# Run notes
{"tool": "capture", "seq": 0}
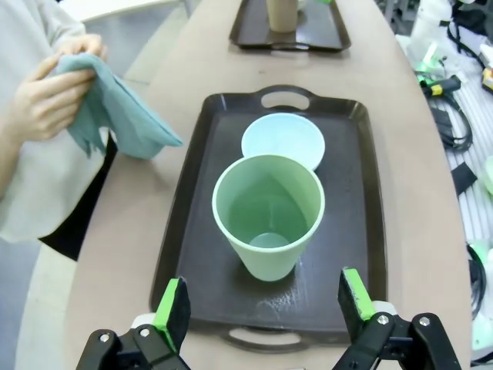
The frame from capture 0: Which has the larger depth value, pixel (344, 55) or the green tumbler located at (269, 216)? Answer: Pixel (344, 55)
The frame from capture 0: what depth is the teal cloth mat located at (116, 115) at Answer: 0.347m
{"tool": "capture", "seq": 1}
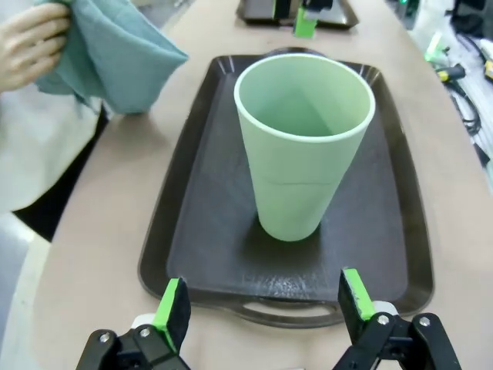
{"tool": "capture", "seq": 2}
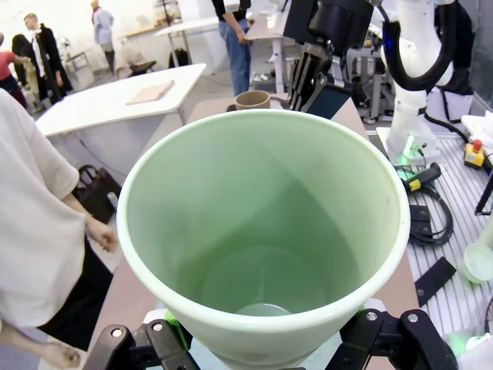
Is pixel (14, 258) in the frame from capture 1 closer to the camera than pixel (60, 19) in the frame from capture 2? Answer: Yes
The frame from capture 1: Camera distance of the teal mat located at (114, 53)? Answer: 0.263m
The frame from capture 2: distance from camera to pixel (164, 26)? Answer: 3.567m
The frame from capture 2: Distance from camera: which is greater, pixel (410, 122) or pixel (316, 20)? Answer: Pixel (410, 122)
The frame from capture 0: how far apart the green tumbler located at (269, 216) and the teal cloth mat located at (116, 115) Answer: 0.244m
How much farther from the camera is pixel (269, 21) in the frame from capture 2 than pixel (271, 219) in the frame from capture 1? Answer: 2.054m
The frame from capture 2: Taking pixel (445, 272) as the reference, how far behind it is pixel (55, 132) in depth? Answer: 0.696m
